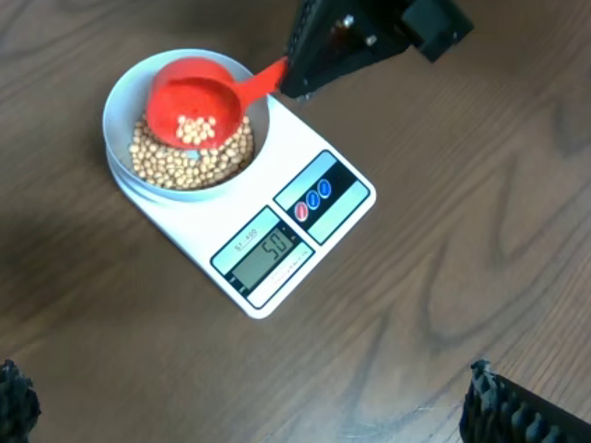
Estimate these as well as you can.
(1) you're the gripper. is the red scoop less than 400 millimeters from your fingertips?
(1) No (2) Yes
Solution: 2
